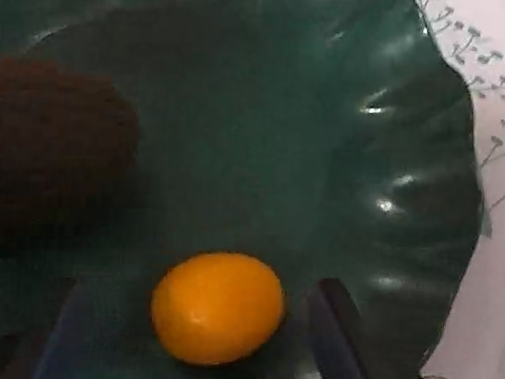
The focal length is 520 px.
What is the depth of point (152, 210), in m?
0.174
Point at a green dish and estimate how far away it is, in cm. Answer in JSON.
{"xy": [363, 45], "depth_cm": 19.1}
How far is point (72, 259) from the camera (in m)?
0.167
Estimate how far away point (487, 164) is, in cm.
18.0
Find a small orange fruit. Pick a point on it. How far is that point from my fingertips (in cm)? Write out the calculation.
Where the fingertips would meet: pixel (199, 297), depth ≈ 12.9 cm
Small orange fruit: pixel (216, 306), depth ≈ 13.3 cm
Ahead = object depth - fingertip depth = 13.3 - 12.9 = 0.4 cm
Right of the fingertips ≈ 0.4 cm
Down from the fingertips ≈ 0.4 cm
Total distance = sqrt(ahead^2 + right^2 + down^2) = sqrt(0.4^2 + 0.4^2 + 0.4^2) = 0.7 cm
